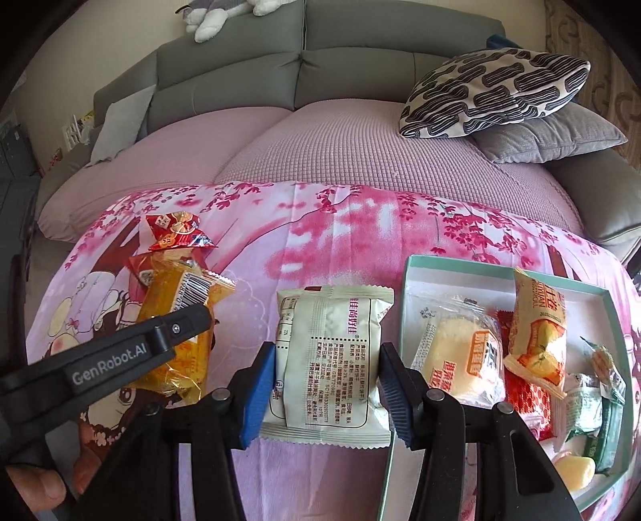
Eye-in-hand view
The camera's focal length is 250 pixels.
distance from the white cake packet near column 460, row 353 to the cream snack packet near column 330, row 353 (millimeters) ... 73
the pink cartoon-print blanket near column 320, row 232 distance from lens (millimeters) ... 248
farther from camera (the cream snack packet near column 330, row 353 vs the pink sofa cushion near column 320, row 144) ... pink sofa cushion
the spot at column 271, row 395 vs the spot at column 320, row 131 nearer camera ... spot at column 271, row 395
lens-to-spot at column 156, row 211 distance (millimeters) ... 299
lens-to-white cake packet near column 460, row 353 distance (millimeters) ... 117
